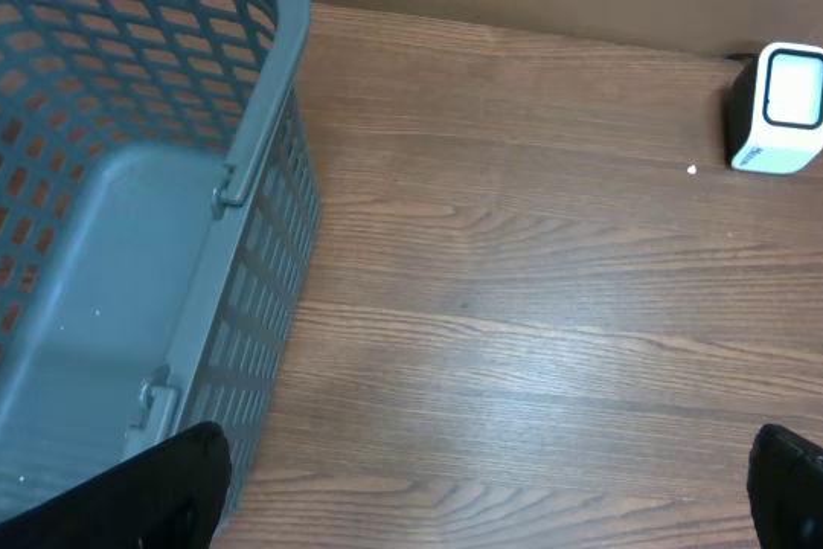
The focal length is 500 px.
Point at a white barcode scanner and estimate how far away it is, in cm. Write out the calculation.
Location: (779, 101)
Endpoints: (772, 173), (785, 43)
Apparent span = sqrt((785 - 772)^2 + (173 - 43)^2) = 131 px
Actual span ≈ 14.3 cm
Distance = focal length * actual span / apparent span = 500 * 14.3 / 131 = 54.6 cm
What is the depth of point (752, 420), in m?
0.515
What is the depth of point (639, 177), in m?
0.585
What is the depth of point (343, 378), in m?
0.493
